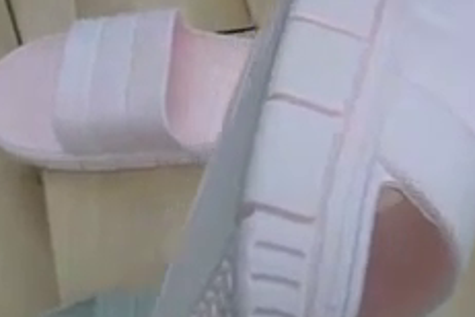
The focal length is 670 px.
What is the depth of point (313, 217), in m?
0.105
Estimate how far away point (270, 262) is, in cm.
10.5
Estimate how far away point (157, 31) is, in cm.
40.7
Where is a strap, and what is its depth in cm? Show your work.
Position in the image: (110, 116)
Opposite edges: (115, 18), (117, 153)
Apparent size = √((117 - 115)² + (153 - 18)²) = 135 px
Actual size ≈ 8.6 cm
Depth = focal length · actual size / apparent size = 670 · 8.6 / 135 = 42.7 cm
